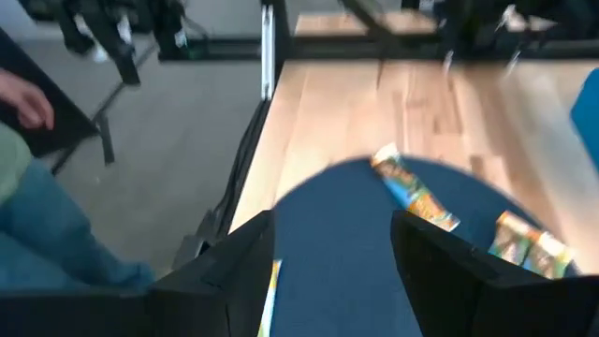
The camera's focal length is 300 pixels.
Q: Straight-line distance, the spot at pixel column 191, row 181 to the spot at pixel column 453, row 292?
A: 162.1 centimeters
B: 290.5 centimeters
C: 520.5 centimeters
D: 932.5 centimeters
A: A
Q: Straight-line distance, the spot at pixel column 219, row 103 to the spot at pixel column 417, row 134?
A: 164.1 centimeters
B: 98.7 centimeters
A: A
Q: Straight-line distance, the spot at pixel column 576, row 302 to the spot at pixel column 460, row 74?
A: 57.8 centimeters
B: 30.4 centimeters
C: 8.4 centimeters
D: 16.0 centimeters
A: A
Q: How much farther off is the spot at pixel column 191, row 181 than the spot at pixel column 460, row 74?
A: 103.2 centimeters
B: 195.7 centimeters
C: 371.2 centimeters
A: A
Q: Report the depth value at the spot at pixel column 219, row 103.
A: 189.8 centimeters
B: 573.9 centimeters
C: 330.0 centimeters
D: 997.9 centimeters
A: A
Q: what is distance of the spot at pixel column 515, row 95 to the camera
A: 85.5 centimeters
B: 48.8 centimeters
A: B
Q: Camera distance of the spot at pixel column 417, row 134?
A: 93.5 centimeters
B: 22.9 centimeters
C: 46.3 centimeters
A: C
